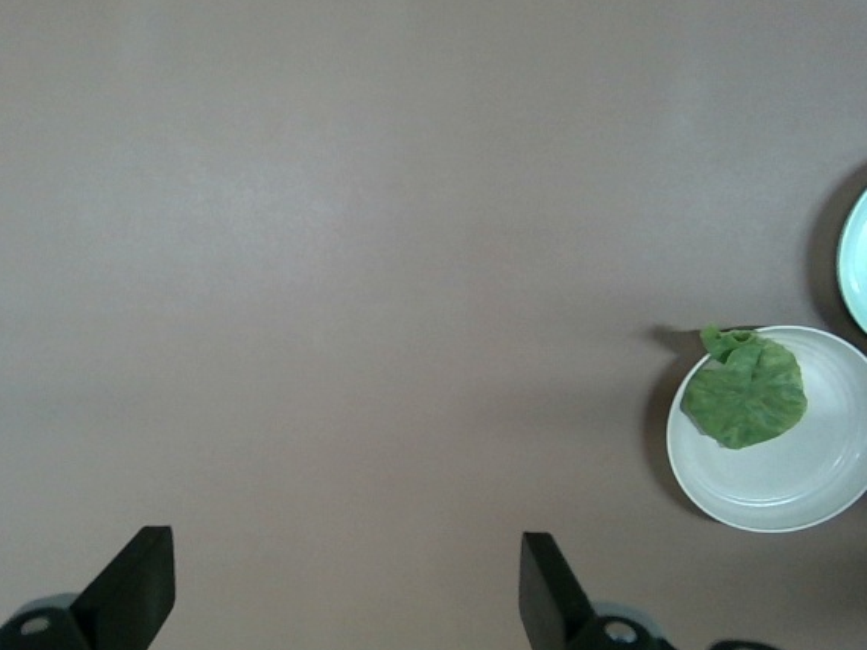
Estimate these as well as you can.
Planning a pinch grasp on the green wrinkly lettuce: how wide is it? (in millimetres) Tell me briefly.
Something like 106 millimetres.
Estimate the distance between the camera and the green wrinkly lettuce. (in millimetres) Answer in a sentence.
I'd estimate 541 millimetres.
